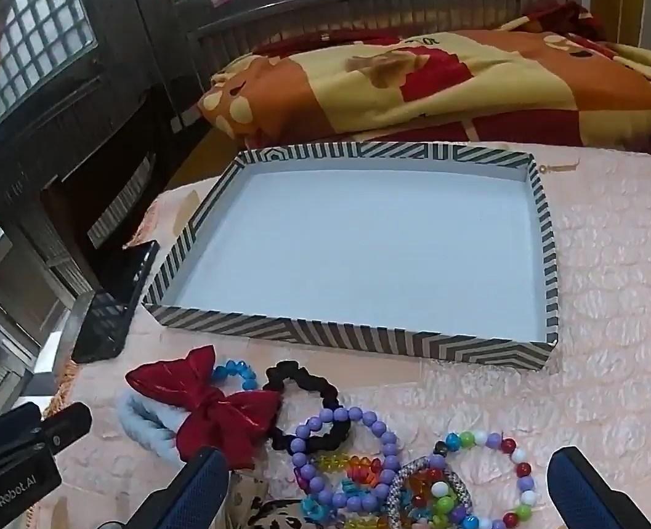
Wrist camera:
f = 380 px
[request] The spot at pixel 545,336 or the spot at pixel 81,225: which one is farther away from the camera?
a: the spot at pixel 81,225
b: the spot at pixel 545,336
[reply] a
[request] Is the spot at pixel 129,105 nearer than 16 in to the camera or not?
a: Yes
b: No
[reply] b
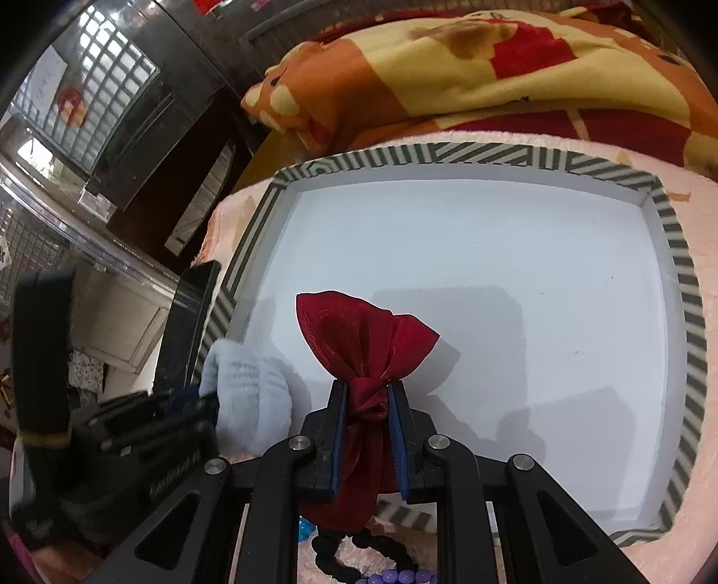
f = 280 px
[request] The spot at pixel 313,551 or the spot at pixel 520,473: which one is farther away from the camera?
a: the spot at pixel 520,473
b: the spot at pixel 313,551
[reply] b
[request] Is the spot at pixel 448,238 nearer than 10 in to the camera or not?
a: Yes
b: No
[reply] a
